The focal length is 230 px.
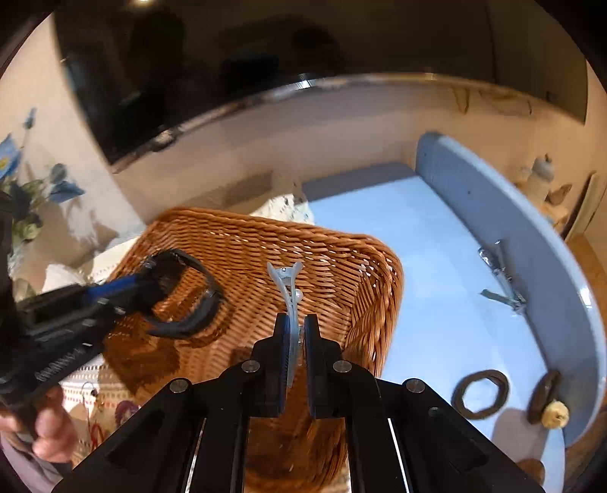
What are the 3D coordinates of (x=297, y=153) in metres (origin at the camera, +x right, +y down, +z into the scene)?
(-0.002, -0.149, 0.307)

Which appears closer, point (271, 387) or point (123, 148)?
point (271, 387)

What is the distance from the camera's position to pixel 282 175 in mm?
297

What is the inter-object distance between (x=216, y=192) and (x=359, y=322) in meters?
0.264

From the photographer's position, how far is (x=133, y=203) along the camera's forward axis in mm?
298

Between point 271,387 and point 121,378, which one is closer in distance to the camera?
point 271,387

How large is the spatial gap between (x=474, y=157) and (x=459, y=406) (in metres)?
0.252

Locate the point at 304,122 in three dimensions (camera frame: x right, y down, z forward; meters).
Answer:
(0.007, -0.181, 0.272)

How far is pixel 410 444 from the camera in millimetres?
45

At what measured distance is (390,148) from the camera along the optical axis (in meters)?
0.320

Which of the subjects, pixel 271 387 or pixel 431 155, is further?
pixel 431 155

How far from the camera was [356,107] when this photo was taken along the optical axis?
263mm

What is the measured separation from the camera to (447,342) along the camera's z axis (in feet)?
0.542

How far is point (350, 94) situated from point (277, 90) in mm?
154

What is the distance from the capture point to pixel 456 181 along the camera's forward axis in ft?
0.735

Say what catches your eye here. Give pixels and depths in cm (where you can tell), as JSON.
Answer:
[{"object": "metal clip", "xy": [501, 277]}, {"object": "pale blue hair clip", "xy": [288, 288], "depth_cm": 14.8}, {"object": "dark ring", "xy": [480, 393]}, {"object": "light blue tabletop", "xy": [436, 266], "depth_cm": 21.3}]

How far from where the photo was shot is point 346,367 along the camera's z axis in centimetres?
7.6

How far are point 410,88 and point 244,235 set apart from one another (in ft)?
1.008
